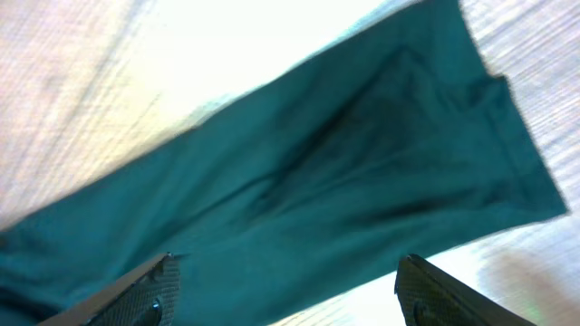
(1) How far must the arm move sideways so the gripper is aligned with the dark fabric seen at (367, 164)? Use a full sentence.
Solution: Measured sideways from the fingers, the position of the dark fabric seen at (367, 164) is 6.4 centimetres right.
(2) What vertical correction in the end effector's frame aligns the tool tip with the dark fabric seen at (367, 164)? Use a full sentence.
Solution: For the arm to point straight at the dark fabric seen at (367, 164), its up/down shift in gripper coordinates is 3.0 centimetres down.
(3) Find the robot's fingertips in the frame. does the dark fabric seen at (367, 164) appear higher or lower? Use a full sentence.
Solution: The dark fabric seen at (367, 164) is higher in the frame.
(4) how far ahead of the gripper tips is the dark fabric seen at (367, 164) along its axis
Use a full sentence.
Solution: The remaining forward travel before the fingers are even with the dark fabric seen at (367, 164) is 14.6 centimetres.
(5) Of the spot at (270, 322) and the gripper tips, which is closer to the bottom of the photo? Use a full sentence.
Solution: The spot at (270, 322) is nearer the bottom of the photo than the gripper tips.
